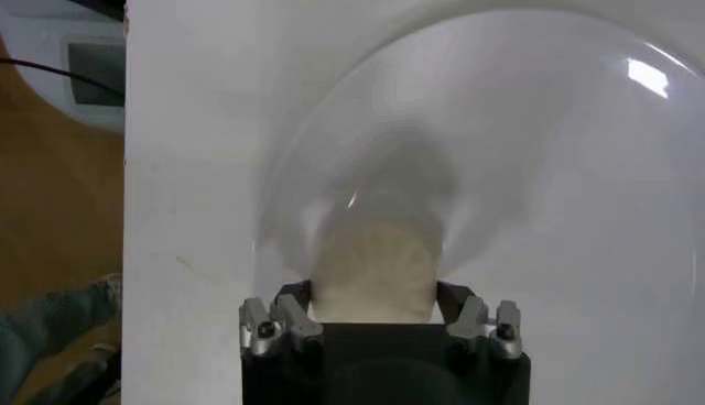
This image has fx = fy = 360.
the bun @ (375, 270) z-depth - 23 centimeters
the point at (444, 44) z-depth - 21 centimeters
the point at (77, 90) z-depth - 76 centimeters
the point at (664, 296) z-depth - 24 centimeters
